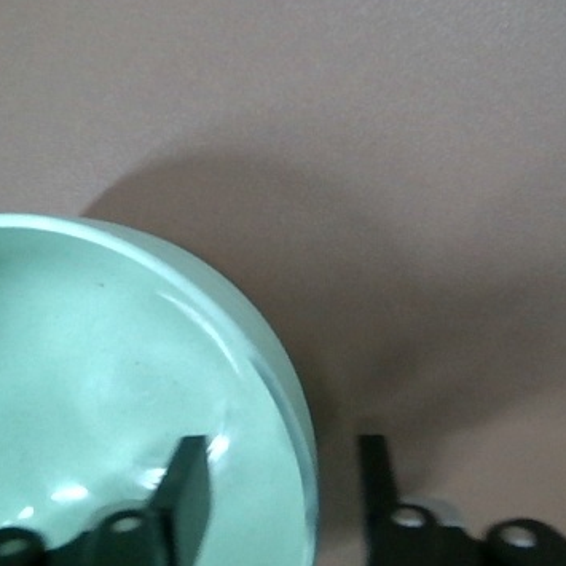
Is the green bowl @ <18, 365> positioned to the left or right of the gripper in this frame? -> left
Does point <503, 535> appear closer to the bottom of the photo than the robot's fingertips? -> yes
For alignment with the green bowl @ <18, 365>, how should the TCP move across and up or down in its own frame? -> 8 centimetres to the left and 2 centimetres up
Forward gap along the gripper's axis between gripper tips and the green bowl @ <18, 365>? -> 2 centimetres
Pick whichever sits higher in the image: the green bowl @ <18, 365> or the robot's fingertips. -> the green bowl @ <18, 365>
